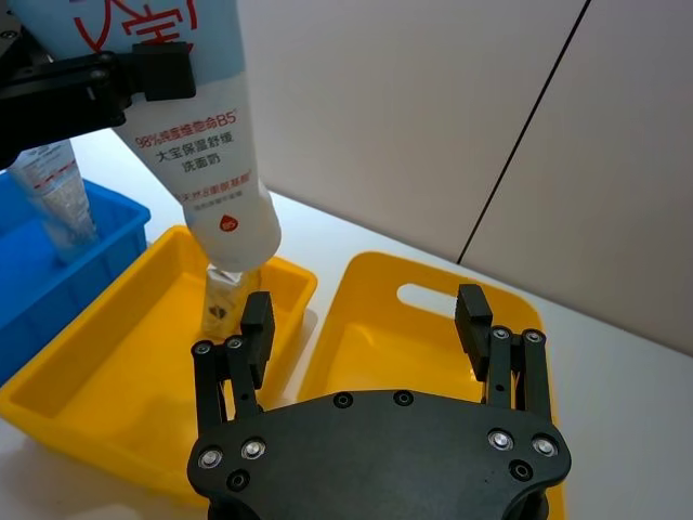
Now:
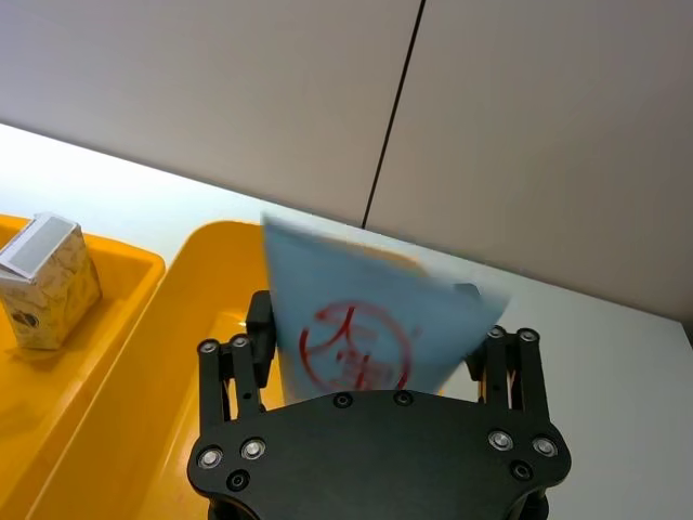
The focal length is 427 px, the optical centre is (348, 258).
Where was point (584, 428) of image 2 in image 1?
[656, 465]
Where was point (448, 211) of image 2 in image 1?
[539, 258]
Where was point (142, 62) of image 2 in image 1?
[296, 113]
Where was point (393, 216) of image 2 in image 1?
[487, 256]
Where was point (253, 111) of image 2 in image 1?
[382, 159]
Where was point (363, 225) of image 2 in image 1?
[458, 261]
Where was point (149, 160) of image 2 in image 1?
[280, 189]
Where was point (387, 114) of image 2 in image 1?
[499, 173]
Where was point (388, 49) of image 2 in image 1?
[510, 124]
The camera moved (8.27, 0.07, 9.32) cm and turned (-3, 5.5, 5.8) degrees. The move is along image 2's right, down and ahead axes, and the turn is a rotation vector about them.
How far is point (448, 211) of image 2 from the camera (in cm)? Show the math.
Match in image 1: (539, 258)
Lens distortion: small
Corrected for the turn = (539, 258) rotated by (3, -5.5, -5.8) degrees = (490, 219)
Disparity in x = 490 − 448 = 42 px
Pixels from centre = 490 − 348 = 142 px
Depth = (focal length × move right − pixels from centre × move ahead) ÷ disparity = (427 × 8.27 − 142 × 9.32) ÷ 42 = (3531.29 − 1323.44) ÷ 42 = 2207.85 ÷ 42 = 52.6 cm
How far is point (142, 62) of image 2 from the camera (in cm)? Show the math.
Match in image 1: (296, 113)
Lens distortion: small
Corrected for the turn = (296, 113) rotated by (3, -5.5, -5.8) degrees = (236, 93)
Disparity in x = 236 − 142 = 94 px
Pixels from centre = 236 − 348 = -112 px
Depth = (focal length × move right − pixels from centre × move ahead) ÷ disparity = (427 × 8.27 − (-112) × 9.32) ÷ 94 = (3531.29 − (-1043.84)) ÷ 94 = 4575.13 ÷ 94 = 48.7 cm
